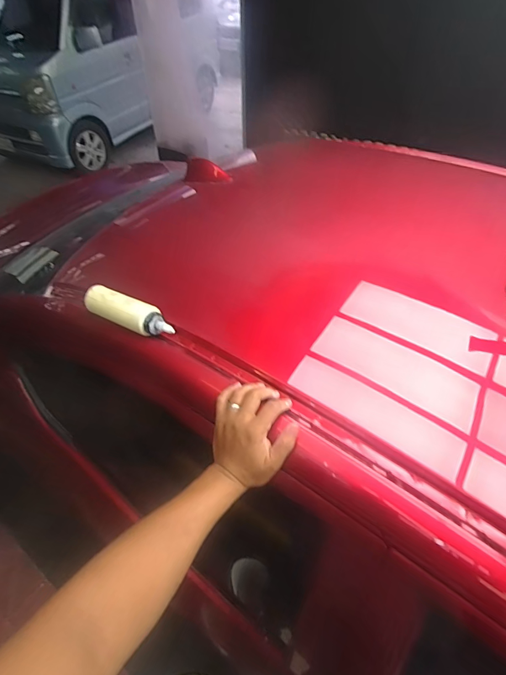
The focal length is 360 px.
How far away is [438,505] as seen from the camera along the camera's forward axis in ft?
1.526

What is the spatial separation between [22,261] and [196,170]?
0.631 m

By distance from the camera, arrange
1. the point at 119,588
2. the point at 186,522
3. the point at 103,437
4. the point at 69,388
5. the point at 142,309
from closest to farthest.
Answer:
the point at 119,588 → the point at 186,522 → the point at 142,309 → the point at 69,388 → the point at 103,437

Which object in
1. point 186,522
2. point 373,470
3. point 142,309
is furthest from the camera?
point 142,309

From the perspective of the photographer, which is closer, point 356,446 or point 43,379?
point 356,446

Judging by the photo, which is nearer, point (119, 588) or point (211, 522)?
point (119, 588)

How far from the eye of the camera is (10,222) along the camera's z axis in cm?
184.2

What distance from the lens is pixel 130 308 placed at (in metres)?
0.627

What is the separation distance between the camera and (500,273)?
71.4cm

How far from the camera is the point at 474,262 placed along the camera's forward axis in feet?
2.465

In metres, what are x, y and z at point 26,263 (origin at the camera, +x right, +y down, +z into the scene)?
(-0.720, -0.237, 1.140)

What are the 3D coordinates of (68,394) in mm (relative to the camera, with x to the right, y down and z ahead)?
(-779, 239, 1510)

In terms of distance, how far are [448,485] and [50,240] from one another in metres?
1.501

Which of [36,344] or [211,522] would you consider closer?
[211,522]

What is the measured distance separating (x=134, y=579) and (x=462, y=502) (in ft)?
1.324

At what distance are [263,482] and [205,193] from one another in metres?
0.809

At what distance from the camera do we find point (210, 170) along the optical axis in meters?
1.029

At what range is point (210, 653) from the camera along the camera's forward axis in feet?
3.828

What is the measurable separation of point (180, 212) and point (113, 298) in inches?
19.17

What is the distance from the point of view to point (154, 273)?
1036 mm

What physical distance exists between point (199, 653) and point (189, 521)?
42.74 inches

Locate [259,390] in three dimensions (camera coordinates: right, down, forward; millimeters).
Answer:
(9, 79, 533)

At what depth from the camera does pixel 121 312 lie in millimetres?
642
